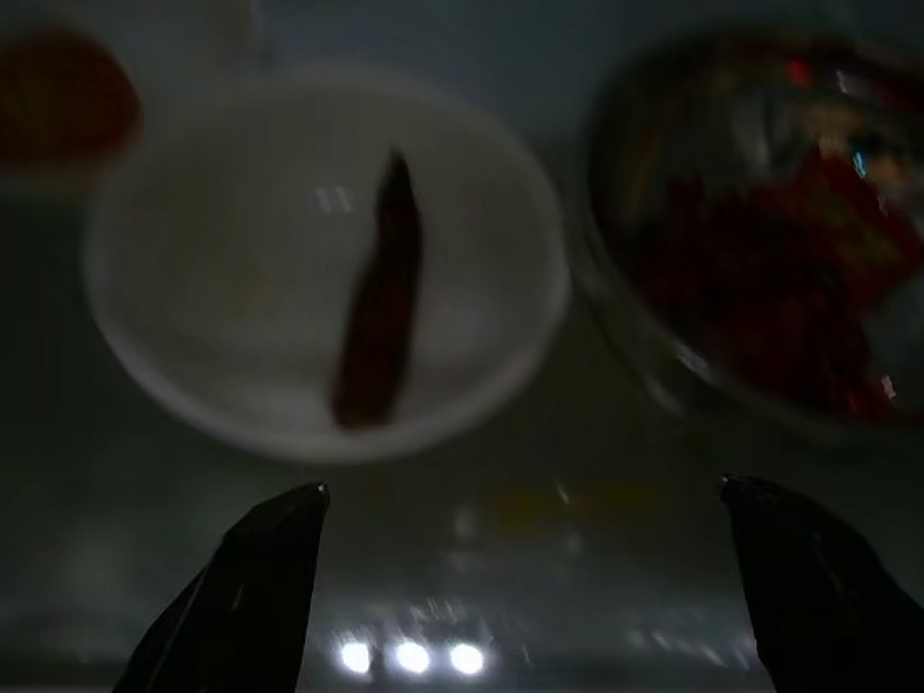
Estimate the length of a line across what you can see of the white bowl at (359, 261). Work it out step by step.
Actual span ≈ 15.4 cm
Endpoints: (93, 308), (561, 226)
Apparent span = √((561 - 93)² + (308 - 226)²) = 475 px
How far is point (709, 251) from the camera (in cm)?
26.2
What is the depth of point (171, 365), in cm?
20.9
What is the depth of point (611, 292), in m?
0.207
